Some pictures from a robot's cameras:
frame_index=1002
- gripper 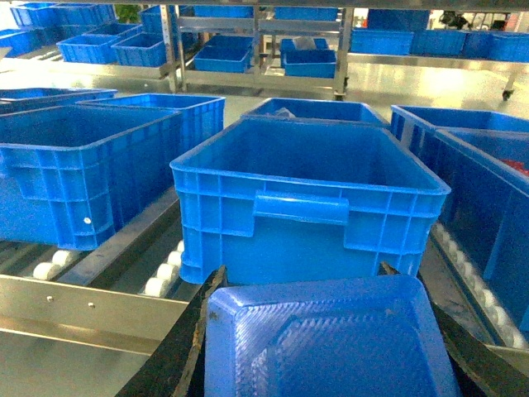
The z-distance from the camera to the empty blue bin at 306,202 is 35.7 centimetres.
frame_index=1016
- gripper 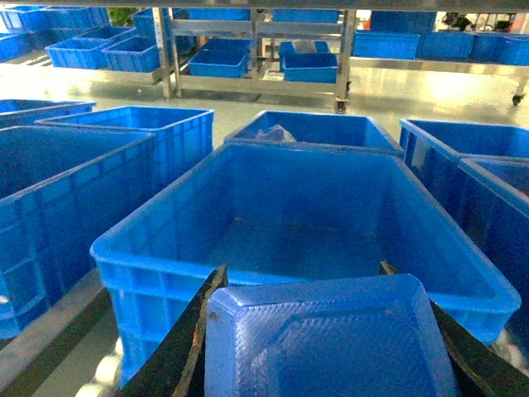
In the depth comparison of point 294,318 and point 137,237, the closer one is point 294,318.
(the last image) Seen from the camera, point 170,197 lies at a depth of 37.8 centimetres.
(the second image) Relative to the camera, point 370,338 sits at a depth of 6.1 centimetres.
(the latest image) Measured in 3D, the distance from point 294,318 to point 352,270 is 49.6 centimetres.
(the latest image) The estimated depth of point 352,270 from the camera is 53.5 centimetres.
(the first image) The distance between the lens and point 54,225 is 47.4 centimetres.
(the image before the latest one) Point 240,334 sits 6.0 centimetres from the camera.
